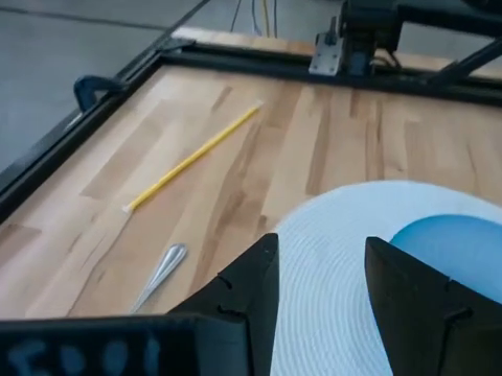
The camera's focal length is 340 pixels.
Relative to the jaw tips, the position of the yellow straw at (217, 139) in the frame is higher.
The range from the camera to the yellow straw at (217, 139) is 48.3 centimetres.
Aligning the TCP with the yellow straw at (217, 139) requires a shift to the left.
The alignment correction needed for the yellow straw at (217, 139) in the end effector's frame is 12.4 centimetres left and 4.0 centimetres down.
